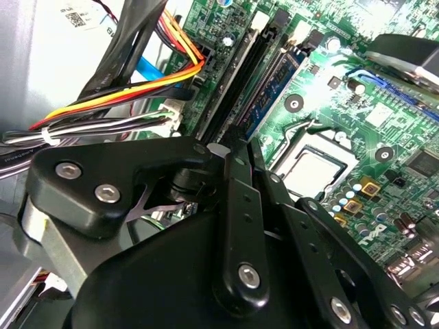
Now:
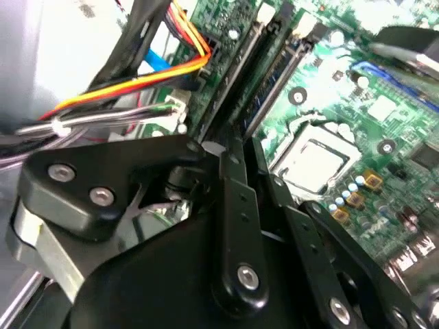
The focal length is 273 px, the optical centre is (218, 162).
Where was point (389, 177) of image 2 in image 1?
[388, 184]
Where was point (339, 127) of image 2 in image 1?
[337, 135]
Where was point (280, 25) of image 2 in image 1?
[275, 32]
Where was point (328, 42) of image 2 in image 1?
[324, 49]
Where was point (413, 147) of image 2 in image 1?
[412, 155]
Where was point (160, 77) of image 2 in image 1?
[152, 86]
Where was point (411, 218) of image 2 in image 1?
[409, 225]
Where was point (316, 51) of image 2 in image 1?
[312, 58]
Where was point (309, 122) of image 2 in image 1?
[305, 129]
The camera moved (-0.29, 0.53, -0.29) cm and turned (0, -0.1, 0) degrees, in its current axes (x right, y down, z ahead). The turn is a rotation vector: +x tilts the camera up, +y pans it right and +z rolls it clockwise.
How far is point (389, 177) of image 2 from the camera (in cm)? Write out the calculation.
In image 1: (388, 184)
Lens distortion: small
Without the rotation = (388, 184) rotated by (0, 0.1, 0) degrees = (389, 184)
Parallax in y = 184 − 177 = 7 px, too small to triangulate
Estimated depth ≈ 20.0 cm
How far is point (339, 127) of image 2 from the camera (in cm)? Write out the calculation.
In image 1: (337, 135)
Lens distortion: small
Without the rotation = (337, 135) rotated by (0, 0.1, 0) degrees = (338, 135)
Parallax in y = 135 − 127 = 8 px, too small to triangulate
Estimated depth ≈ 17.9 cm
